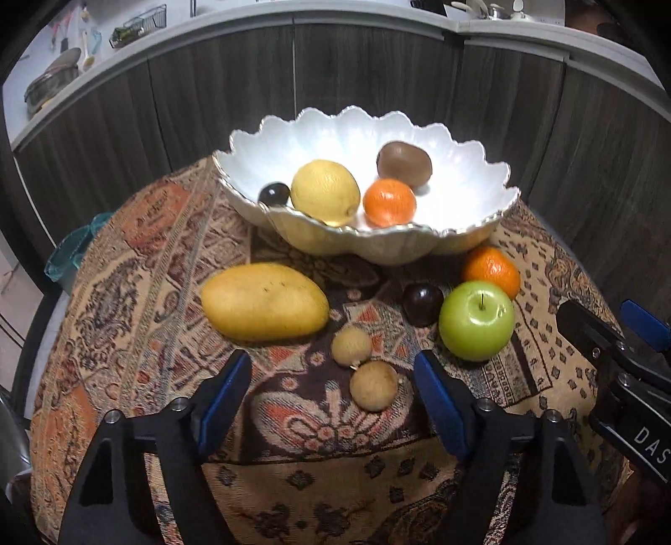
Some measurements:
farther from camera: the dark plum at x=274, y=194 or the kiwi at x=404, y=163? Format: JSON

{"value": "kiwi"}

Not the pixel distance, the real one: how far is the bowl at x=474, y=184 from the patterned cloth at x=139, y=259? Answer in inches. Format: JSON

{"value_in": 13.7}

checking depth order, the mango at x=264, y=301 or point x=187, y=140 nearer the camera? Format: JSON

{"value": "mango at x=264, y=301"}

Give the depth of point x=147, y=318 relative to the camera. Answer in inches. Format: JSON

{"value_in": 6.2}

Compare the depth of the bowl at x=474, y=184 and the green apple at x=476, y=321. Which is farther? Format: JSON

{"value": "bowl"}

Depth to the lemon at x=325, y=192, please. Answer in inches. Format: JSON

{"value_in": 7.1}

Please tell me the depth of the patterned cloth at x=139, y=259 as seen from the camera. Answer in inches. Format: JSON

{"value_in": 7.6}

For this image, determine the depth of point x=347, y=85. Answer in inches. Format: JSON

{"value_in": 20.6}

